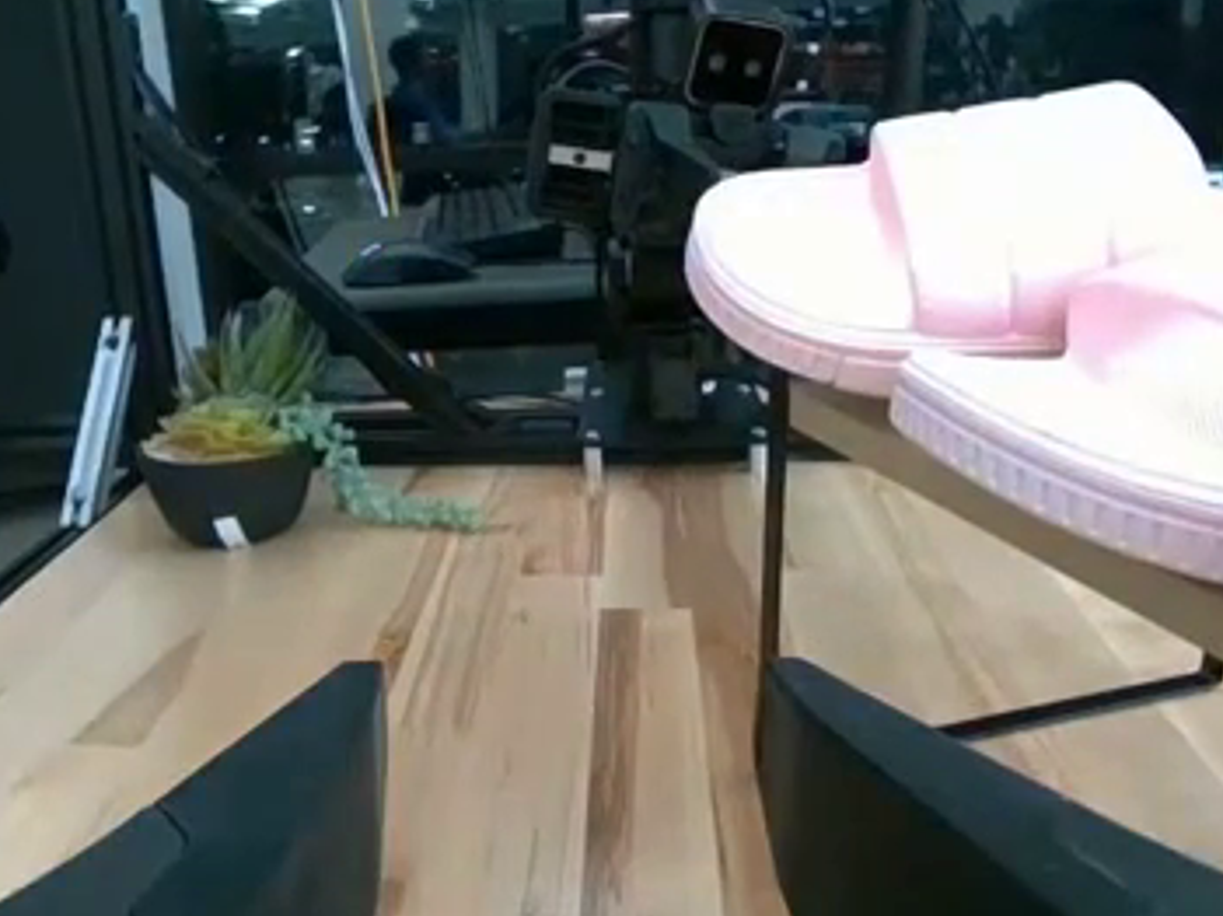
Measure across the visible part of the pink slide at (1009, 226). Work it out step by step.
True span ~ 13.1 cm
Edges: (702, 303), (1203, 178)
Span in pixels = sqrt((1203 - 702)**2 + (303 - 178)**2) = 516 px
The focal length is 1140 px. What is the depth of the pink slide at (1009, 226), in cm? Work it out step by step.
Depth = focal length * true span / span in pixels = 1140 * 13.1 / 516 = 28.9 cm
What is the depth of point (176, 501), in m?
0.64
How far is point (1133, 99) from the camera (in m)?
0.31
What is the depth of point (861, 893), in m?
0.08
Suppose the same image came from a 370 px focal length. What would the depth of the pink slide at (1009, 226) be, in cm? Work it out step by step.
Depth = focal length * true span / span in pixels = 370 * 13.1 / 516 = 9.4 cm
